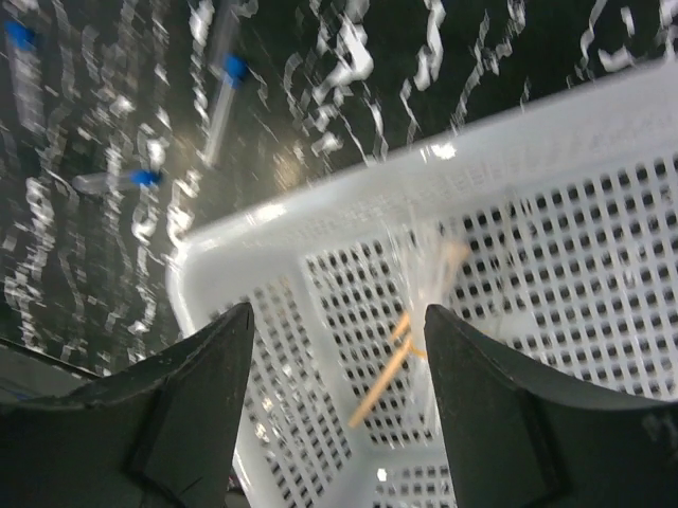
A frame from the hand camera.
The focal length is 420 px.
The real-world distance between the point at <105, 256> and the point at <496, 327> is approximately 362mm.
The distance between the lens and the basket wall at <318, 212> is 232mm.
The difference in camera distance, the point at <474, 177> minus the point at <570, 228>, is -35mm.
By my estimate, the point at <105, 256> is 403mm from the camera.
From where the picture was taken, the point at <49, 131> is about 385mm away.
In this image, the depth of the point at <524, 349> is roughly 295mm.
